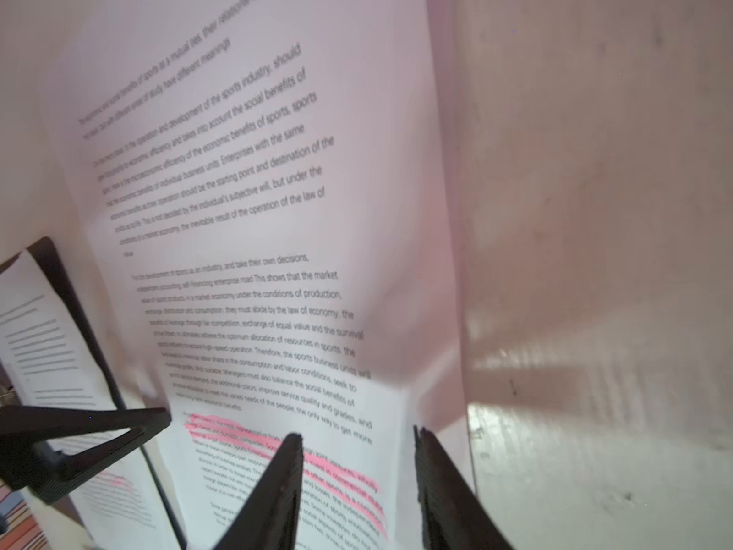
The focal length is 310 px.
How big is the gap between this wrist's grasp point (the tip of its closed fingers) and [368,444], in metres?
0.037

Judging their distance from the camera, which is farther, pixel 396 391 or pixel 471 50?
pixel 396 391

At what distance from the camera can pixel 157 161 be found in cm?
13.3

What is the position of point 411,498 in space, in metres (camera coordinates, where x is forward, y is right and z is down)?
(0.126, 0.018, 0.085)

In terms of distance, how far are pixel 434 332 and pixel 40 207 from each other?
25.9cm

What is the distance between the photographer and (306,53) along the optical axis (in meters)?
0.092

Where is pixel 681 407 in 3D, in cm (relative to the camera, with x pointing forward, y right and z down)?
(7.9, 7.7, 3.0)

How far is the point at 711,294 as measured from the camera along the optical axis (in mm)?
70

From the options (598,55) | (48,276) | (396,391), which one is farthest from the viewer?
(48,276)

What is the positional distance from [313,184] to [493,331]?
7.2 centimetres

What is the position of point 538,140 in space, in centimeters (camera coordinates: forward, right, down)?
(7.5, 4.1, -3.0)

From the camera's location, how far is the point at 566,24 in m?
0.068

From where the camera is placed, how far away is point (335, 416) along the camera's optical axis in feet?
0.430

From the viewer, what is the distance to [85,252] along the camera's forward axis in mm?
184

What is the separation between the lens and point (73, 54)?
138 mm

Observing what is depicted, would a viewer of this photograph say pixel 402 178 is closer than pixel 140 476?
Yes

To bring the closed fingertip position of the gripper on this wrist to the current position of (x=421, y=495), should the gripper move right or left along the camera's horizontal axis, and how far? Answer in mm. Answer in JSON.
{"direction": "right", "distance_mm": 21}

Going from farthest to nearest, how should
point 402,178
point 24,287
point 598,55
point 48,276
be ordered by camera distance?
point 24,287
point 48,276
point 402,178
point 598,55

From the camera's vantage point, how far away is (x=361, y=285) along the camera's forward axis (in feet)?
0.352

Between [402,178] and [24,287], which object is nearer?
[402,178]

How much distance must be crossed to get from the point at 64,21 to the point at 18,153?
107mm

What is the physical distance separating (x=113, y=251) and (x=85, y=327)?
8.7 cm

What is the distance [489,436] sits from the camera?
103 mm

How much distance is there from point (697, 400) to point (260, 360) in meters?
0.144

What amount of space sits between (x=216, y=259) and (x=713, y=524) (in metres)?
0.177

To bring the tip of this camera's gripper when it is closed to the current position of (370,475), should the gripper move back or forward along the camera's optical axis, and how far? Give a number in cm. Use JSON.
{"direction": "forward", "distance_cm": 3.8}

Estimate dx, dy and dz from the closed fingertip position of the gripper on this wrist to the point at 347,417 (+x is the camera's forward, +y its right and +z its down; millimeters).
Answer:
(34, -3, 5)
